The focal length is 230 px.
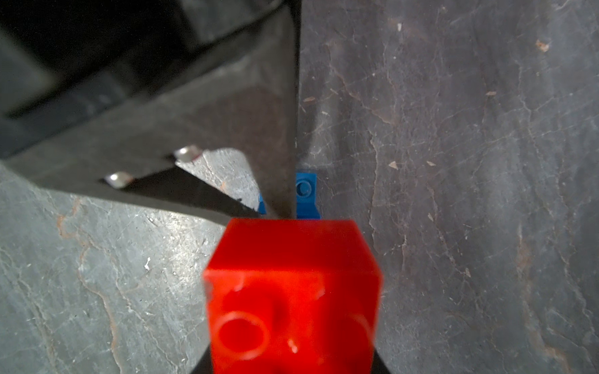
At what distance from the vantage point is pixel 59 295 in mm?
141

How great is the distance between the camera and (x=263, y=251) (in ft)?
0.20

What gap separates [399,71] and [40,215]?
237 millimetres

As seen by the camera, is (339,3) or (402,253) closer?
(339,3)

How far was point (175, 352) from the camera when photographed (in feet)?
0.51

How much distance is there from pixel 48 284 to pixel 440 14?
0.29 m

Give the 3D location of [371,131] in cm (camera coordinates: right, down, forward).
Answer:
(4.5, -3.3, 14.4)

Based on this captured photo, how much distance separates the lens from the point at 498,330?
0.17m

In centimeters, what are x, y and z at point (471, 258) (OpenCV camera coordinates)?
(11.7, 4.5, 16.2)

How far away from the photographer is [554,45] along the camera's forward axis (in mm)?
146

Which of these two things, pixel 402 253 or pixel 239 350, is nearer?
pixel 239 350

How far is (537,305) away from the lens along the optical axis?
0.564ft

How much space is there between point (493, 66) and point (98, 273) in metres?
0.28

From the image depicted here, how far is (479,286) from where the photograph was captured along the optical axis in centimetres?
16.6

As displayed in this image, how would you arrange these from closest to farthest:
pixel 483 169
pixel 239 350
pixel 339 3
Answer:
pixel 239 350
pixel 339 3
pixel 483 169

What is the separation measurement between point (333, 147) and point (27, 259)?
206 millimetres

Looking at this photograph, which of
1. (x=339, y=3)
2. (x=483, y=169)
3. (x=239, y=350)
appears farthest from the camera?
(x=483, y=169)

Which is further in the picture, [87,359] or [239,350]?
[87,359]

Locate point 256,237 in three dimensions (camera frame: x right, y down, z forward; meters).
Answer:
(-0.013, 0.014, 0.066)

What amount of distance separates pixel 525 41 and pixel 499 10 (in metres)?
0.03

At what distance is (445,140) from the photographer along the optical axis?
148 mm

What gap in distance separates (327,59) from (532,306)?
0.21 metres

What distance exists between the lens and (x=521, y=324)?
0.568 feet
